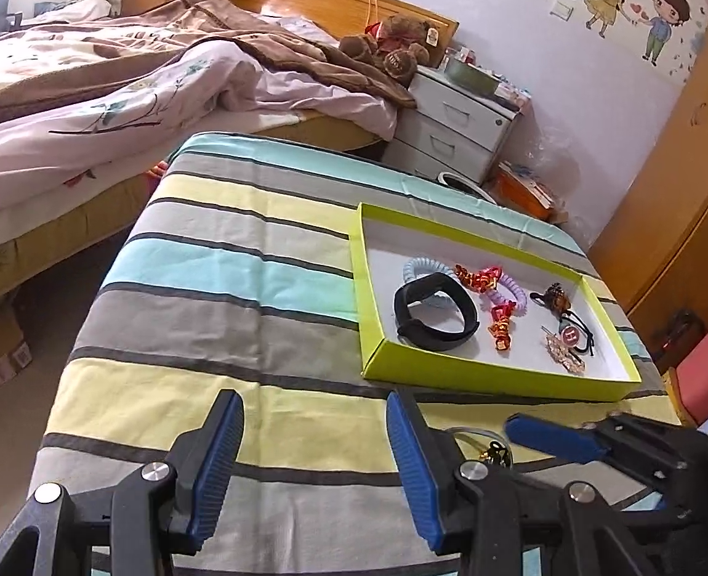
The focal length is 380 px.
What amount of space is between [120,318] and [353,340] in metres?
0.140

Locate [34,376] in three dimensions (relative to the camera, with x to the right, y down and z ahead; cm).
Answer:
(-61.9, 17.1, 52.9)

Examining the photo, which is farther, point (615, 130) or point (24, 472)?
point (615, 130)

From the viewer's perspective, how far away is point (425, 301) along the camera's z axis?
0.928 ft

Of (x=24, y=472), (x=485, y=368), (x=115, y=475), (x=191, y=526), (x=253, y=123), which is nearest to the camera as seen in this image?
(x=191, y=526)

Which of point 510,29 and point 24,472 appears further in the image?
point 510,29

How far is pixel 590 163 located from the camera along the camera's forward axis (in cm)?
143.0

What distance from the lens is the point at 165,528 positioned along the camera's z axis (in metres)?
0.058

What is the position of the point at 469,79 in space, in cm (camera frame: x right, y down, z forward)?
(42.9, -74.4, 116.9)

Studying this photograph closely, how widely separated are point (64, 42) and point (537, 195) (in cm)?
189.8

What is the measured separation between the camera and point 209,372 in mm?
178

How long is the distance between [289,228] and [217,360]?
5.69 inches

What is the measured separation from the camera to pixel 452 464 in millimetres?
81

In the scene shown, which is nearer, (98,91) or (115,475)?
(115,475)

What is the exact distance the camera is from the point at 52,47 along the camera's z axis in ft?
2.393

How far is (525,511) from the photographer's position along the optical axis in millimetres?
67

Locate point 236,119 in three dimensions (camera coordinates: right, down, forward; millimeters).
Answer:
(-254, -376, 752)

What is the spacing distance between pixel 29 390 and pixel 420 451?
77.6cm

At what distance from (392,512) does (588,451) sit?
0.108 m

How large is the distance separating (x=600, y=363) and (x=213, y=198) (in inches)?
15.91

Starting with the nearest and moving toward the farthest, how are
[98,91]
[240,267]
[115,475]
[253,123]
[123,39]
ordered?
[115,475]
[240,267]
[98,91]
[253,123]
[123,39]

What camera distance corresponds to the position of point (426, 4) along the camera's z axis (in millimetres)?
1469

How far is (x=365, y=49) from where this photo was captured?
126.0 centimetres
